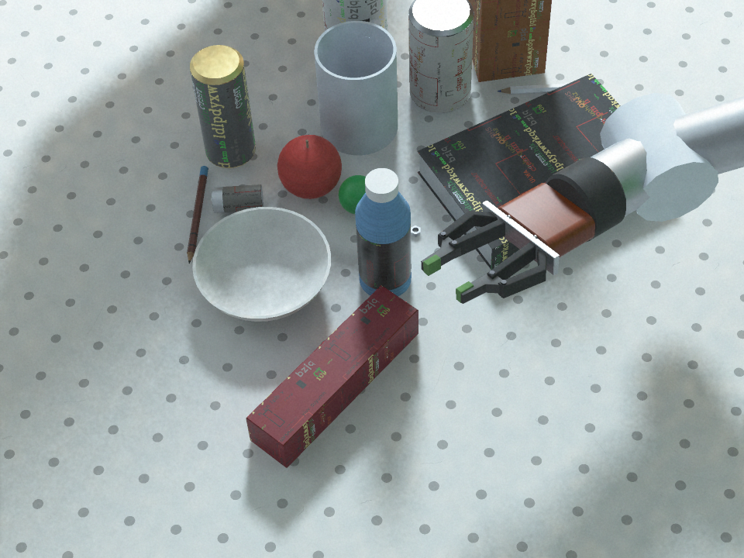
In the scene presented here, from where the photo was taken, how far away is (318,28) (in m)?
1.641

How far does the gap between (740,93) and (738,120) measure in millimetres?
308

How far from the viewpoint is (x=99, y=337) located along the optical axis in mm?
1406

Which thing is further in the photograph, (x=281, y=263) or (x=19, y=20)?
(x=19, y=20)

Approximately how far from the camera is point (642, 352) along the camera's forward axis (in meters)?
1.378

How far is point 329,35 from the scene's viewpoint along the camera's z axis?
4.866 ft

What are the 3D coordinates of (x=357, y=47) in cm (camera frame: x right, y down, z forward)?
(-1.5, -23.9, 151.2)

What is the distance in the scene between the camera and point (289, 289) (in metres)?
1.427

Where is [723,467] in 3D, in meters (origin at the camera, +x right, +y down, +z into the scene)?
(0.313, 0.168, 1.304)

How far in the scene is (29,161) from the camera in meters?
1.538

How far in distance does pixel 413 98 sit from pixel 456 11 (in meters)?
0.122

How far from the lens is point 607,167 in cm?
127.5

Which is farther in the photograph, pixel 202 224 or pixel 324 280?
pixel 202 224

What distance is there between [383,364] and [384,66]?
13.21 inches

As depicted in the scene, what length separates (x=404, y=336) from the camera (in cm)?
137.1

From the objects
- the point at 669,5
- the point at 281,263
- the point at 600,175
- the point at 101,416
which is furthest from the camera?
the point at 669,5

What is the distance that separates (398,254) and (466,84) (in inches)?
10.21
